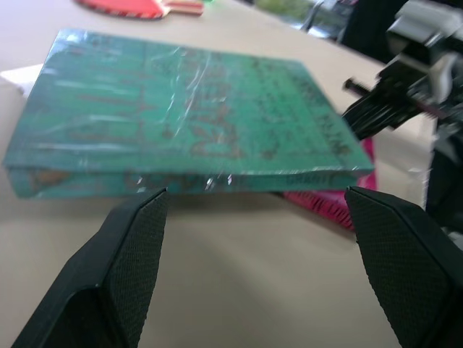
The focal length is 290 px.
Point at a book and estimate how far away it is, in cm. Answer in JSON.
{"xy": [189, 122], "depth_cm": 19.6}
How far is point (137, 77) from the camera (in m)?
0.220
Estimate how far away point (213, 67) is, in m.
0.261
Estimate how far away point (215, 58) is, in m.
0.272
